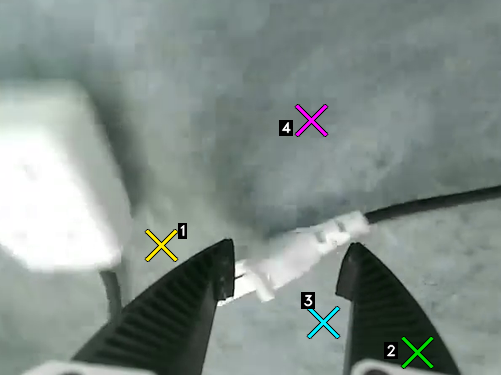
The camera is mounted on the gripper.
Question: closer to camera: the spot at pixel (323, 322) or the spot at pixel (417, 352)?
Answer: The spot at pixel (417, 352).

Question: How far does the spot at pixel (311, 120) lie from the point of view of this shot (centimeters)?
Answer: 10.7cm.

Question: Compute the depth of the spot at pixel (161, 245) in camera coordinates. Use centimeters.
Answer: 13.9cm.

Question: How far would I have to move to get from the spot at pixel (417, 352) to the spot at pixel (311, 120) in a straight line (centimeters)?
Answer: 6.3cm.

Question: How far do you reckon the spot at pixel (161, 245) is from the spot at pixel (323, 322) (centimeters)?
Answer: 8.8cm.

